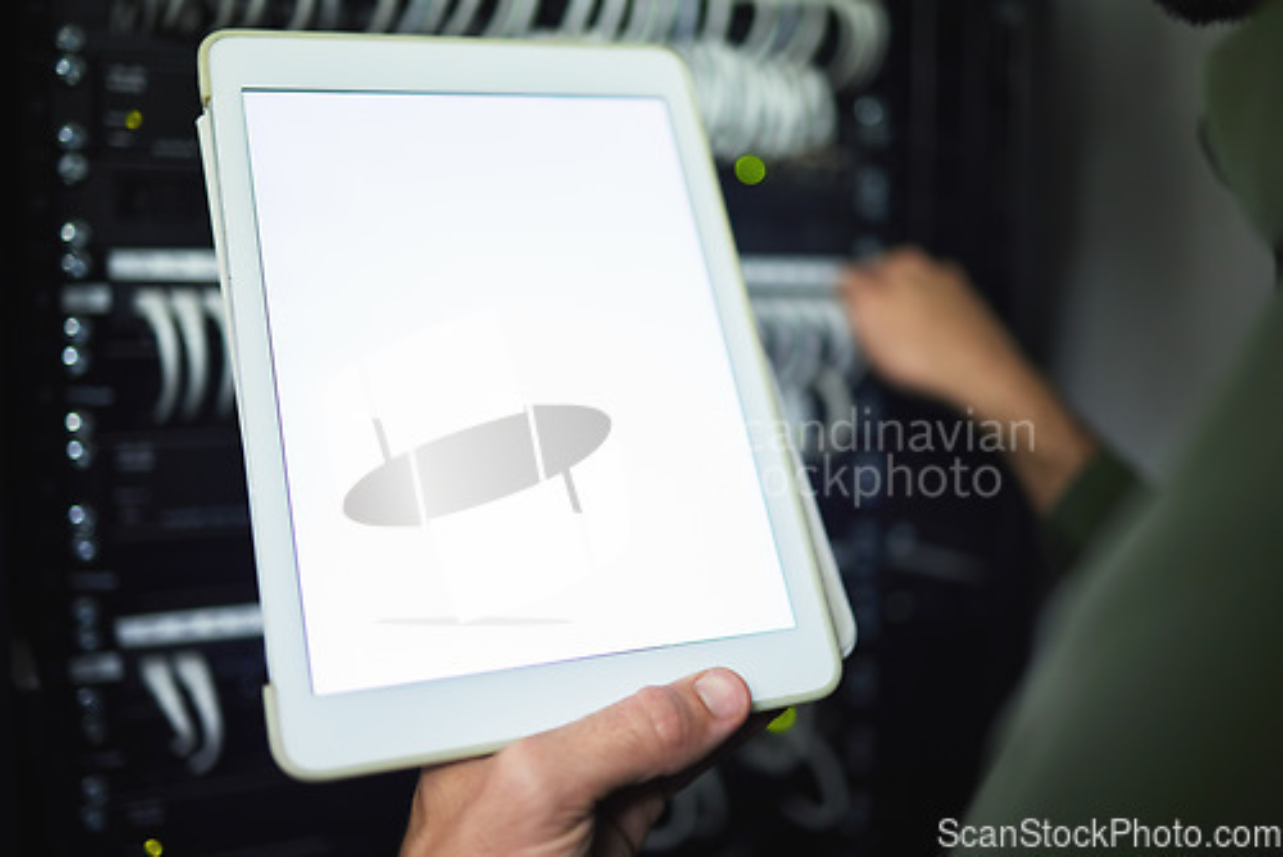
Prompt: What does the tablet @ [496, 393] measure across in centimetres? Round it. Say it as you would aloud.
Response: seventeen centimetres

